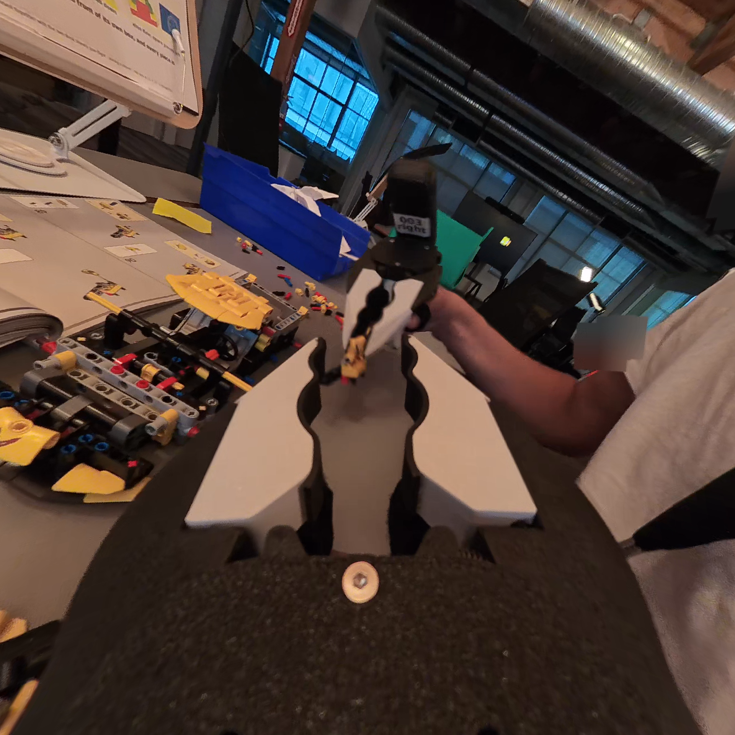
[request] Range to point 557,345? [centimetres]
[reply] Approx. 340.8 cm
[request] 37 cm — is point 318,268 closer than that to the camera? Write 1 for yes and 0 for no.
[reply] 0
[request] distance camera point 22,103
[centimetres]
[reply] Approx. 225.3 cm
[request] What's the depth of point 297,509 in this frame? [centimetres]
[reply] Approx. 6.9 cm
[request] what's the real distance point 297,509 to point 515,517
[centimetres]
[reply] Approx. 4.6 cm
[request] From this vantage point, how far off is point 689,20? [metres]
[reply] Approx. 2.729 m
